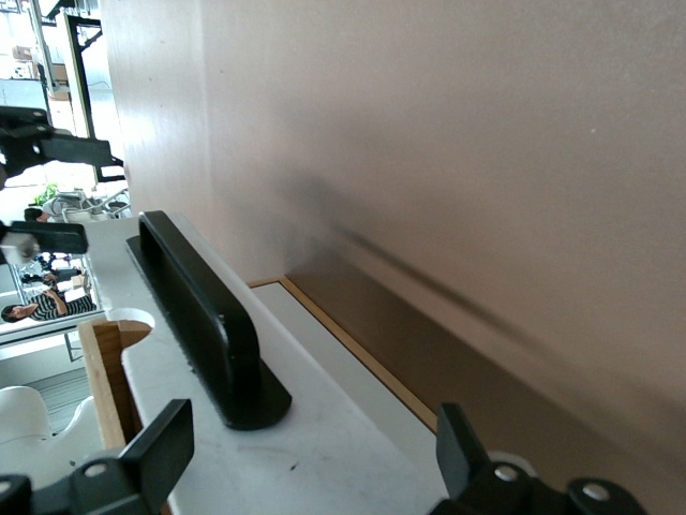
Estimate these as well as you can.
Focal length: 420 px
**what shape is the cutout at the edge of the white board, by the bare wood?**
it's a rounded, curved notch.

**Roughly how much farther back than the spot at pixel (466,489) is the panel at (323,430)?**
2.5 inches

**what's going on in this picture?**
a sideways view from a gripper shows a white board with a black handle next to a plain brownish surface, with dark gripper fingers at the edges and people in a bright room in the background.

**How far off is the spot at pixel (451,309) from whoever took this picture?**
10.7 inches

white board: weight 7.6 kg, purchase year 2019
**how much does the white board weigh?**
the white board weighs 7.6 kg.

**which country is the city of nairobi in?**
kenya

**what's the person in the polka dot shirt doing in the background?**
the shirt is actually striped, not polka dot, and they seem to be sitting down.

